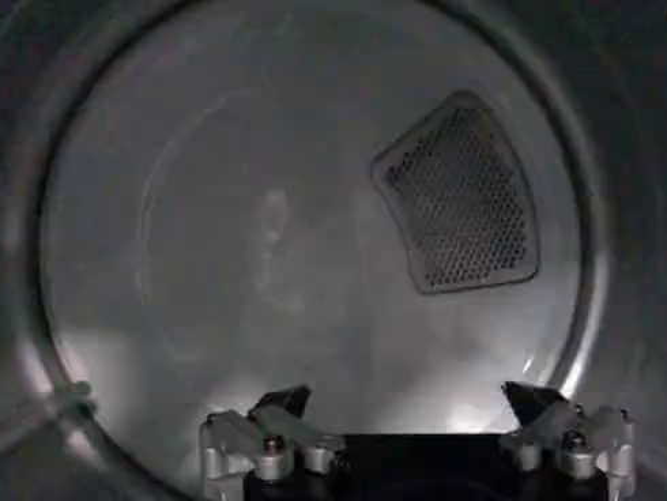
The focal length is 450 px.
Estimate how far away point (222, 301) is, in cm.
53.0
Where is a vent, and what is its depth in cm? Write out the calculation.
Pixel: (462, 194)
Edge pixels: (425, 119), (493, 287)
Size in pixels = √((493 − 425)² + (287 − 119)²) = 181 px
Actual size ≈ 22.5 cm
Depth = focal length × actual size ÷ size in pixels = 450 × 22.5 ÷ 181 = 55.9 cm
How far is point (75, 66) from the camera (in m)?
0.427
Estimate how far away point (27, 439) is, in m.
0.413
